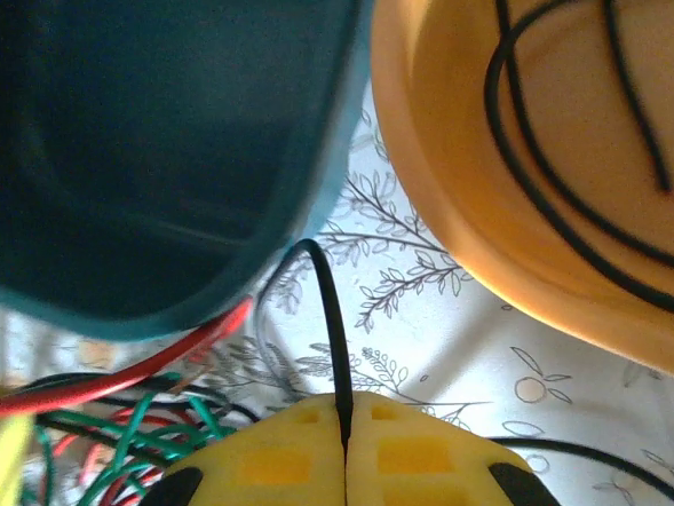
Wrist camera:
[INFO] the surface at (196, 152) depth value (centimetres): 16
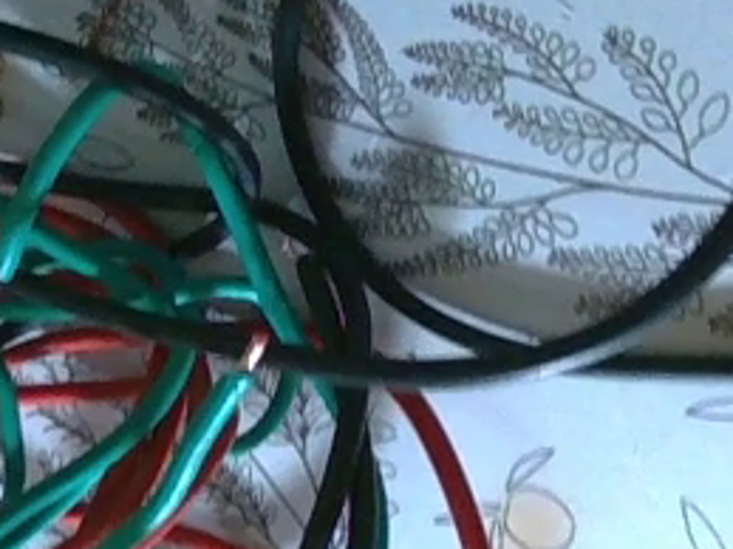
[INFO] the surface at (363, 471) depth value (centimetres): 14
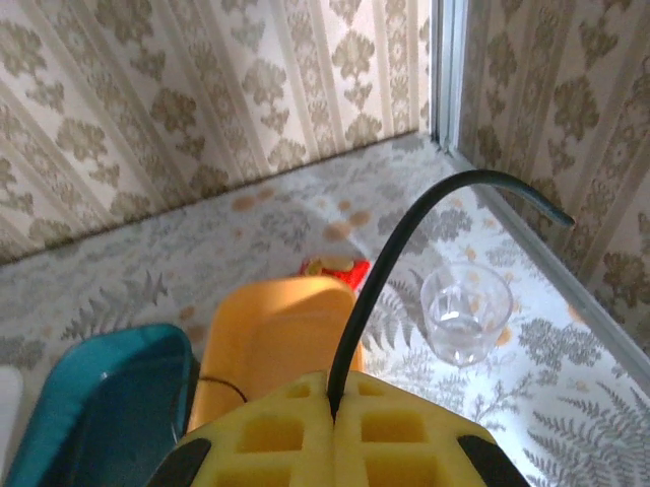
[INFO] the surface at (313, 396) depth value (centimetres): 8
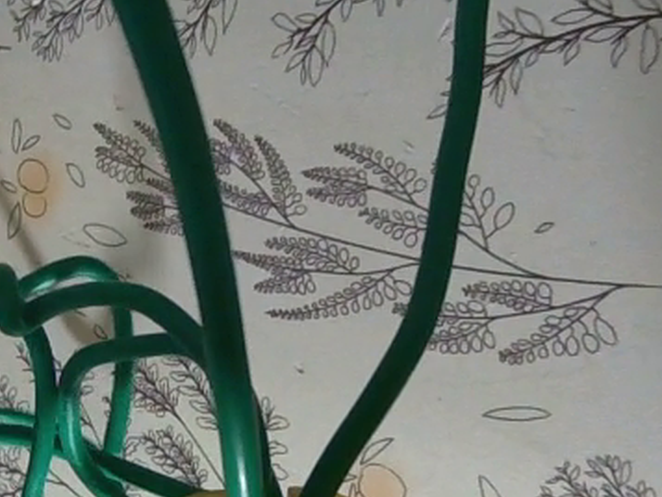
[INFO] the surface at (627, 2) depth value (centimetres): 12
